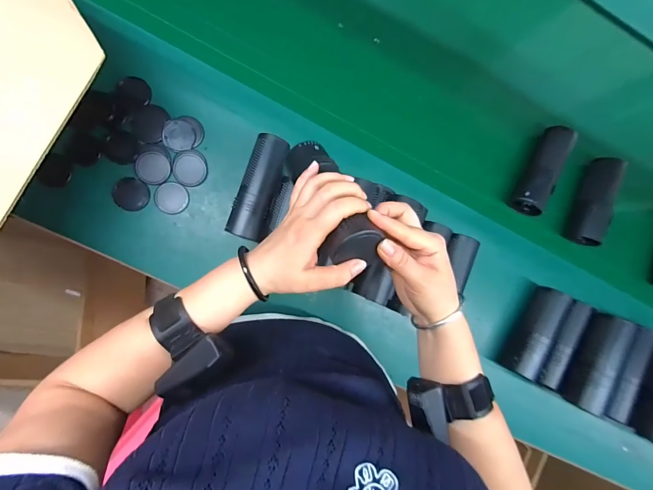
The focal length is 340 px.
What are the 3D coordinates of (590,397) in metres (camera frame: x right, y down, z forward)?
(0.434, 0.251, 0.587)

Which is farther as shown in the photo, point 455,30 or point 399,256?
point 455,30

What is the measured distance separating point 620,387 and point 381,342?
1.301ft

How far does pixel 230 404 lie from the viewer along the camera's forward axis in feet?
0.706

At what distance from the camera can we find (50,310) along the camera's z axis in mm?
985

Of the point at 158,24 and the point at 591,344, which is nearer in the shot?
the point at 158,24

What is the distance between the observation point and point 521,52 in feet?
4.791

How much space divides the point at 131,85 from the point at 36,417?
465mm

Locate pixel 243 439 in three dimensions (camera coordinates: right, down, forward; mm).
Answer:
(-49, 113, 196)

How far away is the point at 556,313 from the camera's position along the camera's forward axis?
0.613 meters

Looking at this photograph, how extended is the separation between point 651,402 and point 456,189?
463 mm

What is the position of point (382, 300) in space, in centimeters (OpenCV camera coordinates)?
(8.0, 8.1, 49.6)

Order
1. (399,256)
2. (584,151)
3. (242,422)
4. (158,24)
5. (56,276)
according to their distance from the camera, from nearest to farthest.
(242,422), (399,256), (158,24), (584,151), (56,276)

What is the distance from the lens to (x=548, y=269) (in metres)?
0.668

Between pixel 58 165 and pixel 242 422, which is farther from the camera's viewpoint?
pixel 58 165

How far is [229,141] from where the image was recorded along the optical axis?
539 millimetres

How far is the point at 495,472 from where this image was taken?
1.097ft

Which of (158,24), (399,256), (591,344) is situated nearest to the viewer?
(399,256)

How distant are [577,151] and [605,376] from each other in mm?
400

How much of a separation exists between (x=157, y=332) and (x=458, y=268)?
1.553 feet

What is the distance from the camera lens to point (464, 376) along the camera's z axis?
1.144 feet

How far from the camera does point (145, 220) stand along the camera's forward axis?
1.676ft

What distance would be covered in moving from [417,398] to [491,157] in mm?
620
